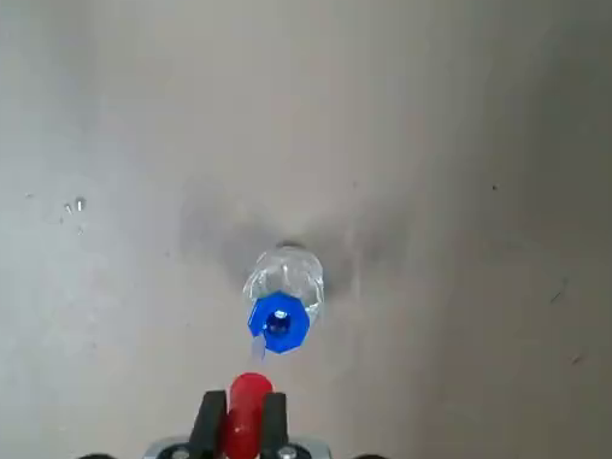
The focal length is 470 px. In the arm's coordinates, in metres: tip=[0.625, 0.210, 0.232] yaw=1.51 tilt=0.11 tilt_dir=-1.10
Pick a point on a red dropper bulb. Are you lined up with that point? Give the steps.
Red dropper bulb: pixel (246, 411)
Going straight down, the gripper lands at: (247, 414)
Error right in the picture ≈ 0.002 m
Error up in the picture ≈ 0.007 m
Picture right, in the arm's axes = (cos(yaw), sin(yaw)) = (cos(1.51), sin(1.51)) = (0.061, 0.998)
Picture up, in the arm's axes = (-sin(yaw), cos(yaw)) = (-0.998, 0.061)
Move = error right × picture right + error up × picture up = 0.002 × (0.061, 0.998) + 0.007 × (-0.998, 0.061) = (-0.007, 0.002) m
Target = tip + move = (0.625, 0.210) + (-0.007, 0.002) = (0.618, 0.212) m
Distance to move = √((-0.007)² + 0.002²) = 0.007 m
Lined up (within 0.02 m)? 0.007 < 0.02, so yes
